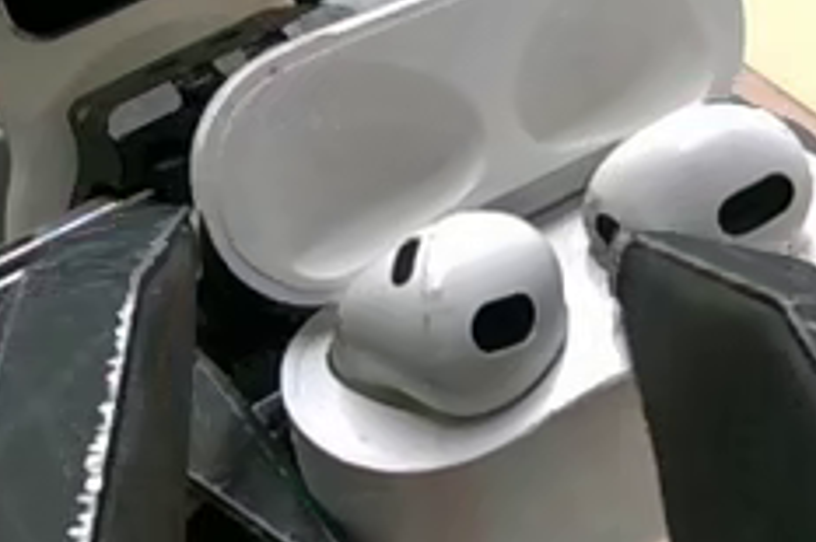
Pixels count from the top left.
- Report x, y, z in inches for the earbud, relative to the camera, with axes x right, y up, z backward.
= [0.4, -0.5, -4.5]
